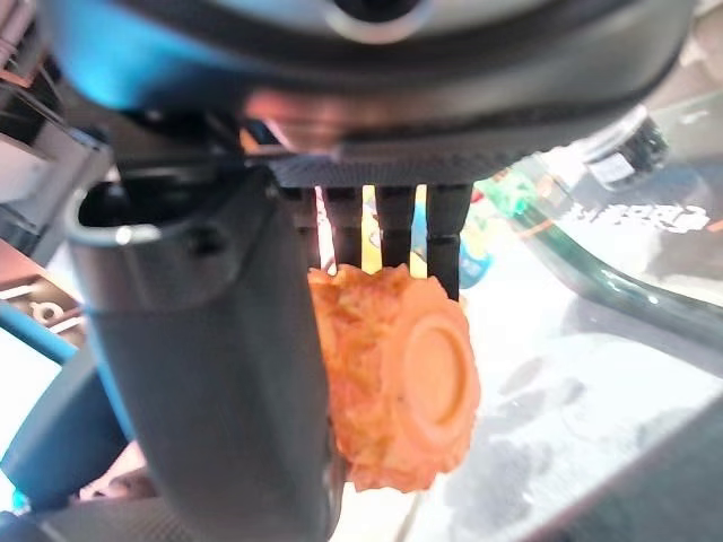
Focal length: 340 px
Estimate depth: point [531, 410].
Point [531, 410] sits about 29.8cm away.

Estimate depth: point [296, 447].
Point [296, 447] sits about 6.4cm away.

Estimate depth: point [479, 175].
Point [479, 175] sits about 8.0cm away.

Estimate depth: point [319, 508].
Point [319, 508] sits about 7.3cm away.

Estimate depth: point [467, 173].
Point [467, 173] sits about 7.8cm away.

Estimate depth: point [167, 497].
Point [167, 497] sits about 6.1cm away.

